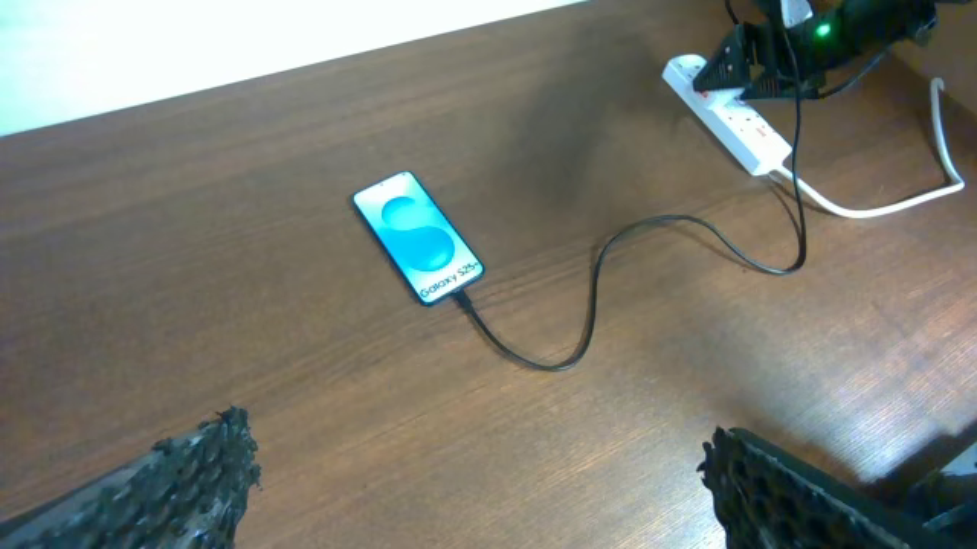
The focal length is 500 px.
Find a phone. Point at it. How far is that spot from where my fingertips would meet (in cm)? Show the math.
Where the fingertips would meet: pixel (484, 450), depth ≈ 9.5 cm
Phone: pixel (432, 256), depth ≈ 51.7 cm
Ahead = object depth - fingertip depth = 51.7 - 9.5 = 42.2 cm
Right of the fingertips ≈ -5.8 cm
Down from the fingertips ≈ -5.3 cm
Distance = √(ahead² + right² + down²) = √(42.2² + (-5.8)² + (-5.3)²) = 42.9 cm
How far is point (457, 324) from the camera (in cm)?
49.2
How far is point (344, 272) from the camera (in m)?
0.51
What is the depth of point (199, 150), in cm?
55.9
